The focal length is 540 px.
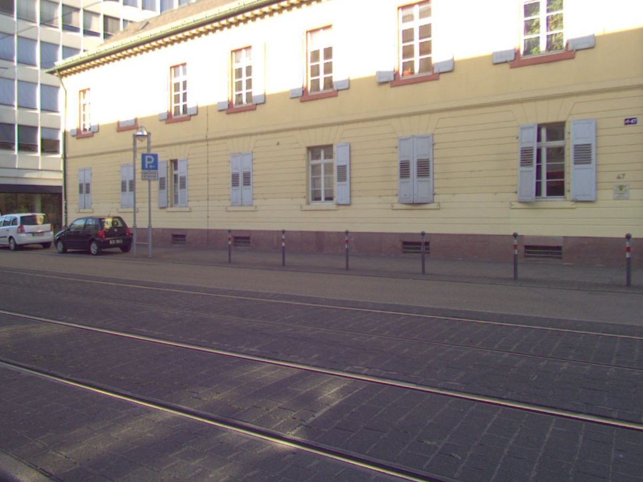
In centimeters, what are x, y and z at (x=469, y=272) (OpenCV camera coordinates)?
(349, 71, 1366)

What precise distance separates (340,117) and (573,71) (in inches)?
267

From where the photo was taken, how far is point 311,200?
19.3 m

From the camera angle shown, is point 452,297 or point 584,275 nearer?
point 452,297

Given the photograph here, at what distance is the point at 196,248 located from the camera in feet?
72.4

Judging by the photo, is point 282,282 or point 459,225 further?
point 459,225

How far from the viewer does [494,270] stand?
13951 millimetres

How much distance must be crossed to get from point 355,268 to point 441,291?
4.24m

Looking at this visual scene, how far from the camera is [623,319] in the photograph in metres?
7.96

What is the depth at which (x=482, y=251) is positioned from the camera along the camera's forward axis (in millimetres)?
16122

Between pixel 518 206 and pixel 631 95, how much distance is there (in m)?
3.65

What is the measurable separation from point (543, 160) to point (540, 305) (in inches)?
290

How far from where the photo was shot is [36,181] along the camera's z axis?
3821cm

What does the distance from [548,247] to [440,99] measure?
16.5 feet

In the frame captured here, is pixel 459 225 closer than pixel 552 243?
No

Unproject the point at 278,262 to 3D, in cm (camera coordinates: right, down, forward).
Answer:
(-135, 64, 1671)

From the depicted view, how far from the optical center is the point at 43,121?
126 feet

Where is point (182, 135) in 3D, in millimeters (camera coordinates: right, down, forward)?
(-5882, -4379, 22247)

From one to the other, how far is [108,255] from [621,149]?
16796 mm

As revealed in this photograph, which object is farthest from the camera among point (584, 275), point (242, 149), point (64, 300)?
point (242, 149)

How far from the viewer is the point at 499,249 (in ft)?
52.1

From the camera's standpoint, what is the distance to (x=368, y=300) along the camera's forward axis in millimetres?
9569

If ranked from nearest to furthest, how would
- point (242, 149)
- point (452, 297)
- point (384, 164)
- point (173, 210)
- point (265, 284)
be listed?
point (452, 297), point (265, 284), point (384, 164), point (242, 149), point (173, 210)
